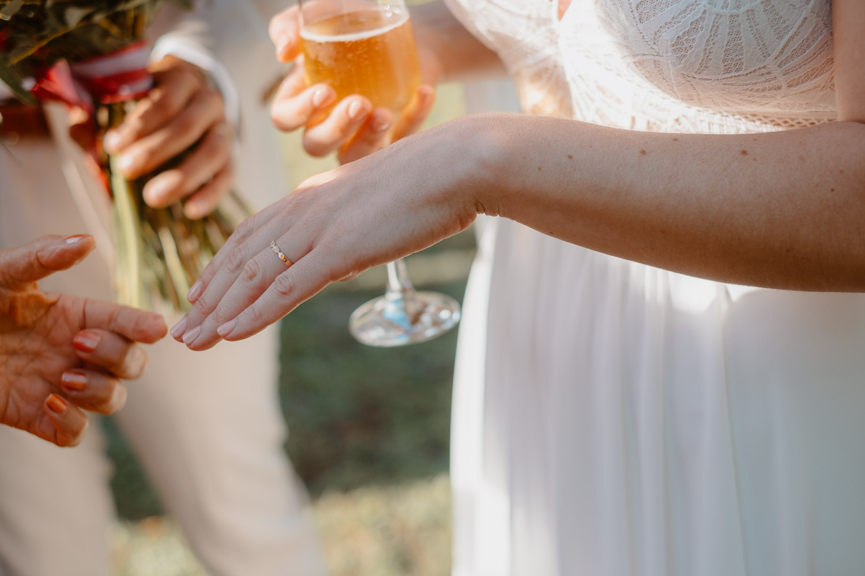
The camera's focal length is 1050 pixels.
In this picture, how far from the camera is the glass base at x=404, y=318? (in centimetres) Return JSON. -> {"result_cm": 63.8}
